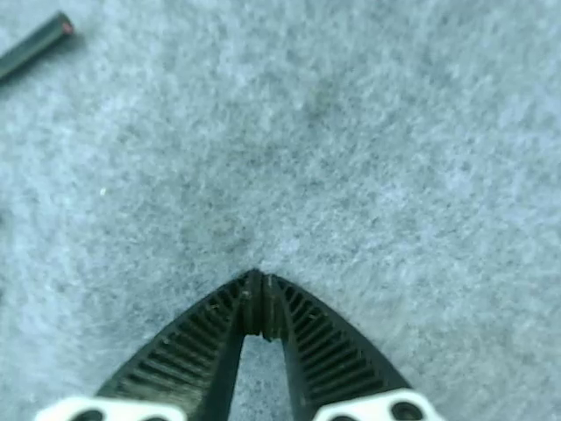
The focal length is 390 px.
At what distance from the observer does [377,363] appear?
8.6cm

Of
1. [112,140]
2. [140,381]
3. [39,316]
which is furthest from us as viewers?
[39,316]

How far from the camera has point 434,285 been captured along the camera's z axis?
0.115m

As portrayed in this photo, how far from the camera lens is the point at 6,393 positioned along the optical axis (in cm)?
13.4

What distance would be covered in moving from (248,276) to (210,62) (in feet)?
0.187

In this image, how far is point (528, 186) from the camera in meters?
0.104

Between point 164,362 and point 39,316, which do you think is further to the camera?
point 39,316

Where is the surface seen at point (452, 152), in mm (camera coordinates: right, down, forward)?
(42, -15, 101)

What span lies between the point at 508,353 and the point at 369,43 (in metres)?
0.099

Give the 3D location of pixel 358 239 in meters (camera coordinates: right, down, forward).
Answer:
(0.019, 0.008, 0.111)

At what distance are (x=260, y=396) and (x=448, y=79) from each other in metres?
0.108

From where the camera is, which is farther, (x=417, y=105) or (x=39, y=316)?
(x=39, y=316)

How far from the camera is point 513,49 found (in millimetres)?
93

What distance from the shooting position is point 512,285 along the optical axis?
11.4 centimetres

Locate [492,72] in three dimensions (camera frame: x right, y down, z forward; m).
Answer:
(0.048, -0.033, 0.095)

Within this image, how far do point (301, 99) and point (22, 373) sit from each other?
0.126 m

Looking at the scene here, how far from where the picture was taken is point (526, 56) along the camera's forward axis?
9.3cm

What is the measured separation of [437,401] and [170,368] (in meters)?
0.088

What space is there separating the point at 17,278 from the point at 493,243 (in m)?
0.138

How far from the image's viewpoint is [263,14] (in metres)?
0.090

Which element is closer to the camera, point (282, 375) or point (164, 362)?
point (164, 362)

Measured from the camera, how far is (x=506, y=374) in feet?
0.402

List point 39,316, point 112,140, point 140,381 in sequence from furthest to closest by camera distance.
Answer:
point 39,316
point 112,140
point 140,381
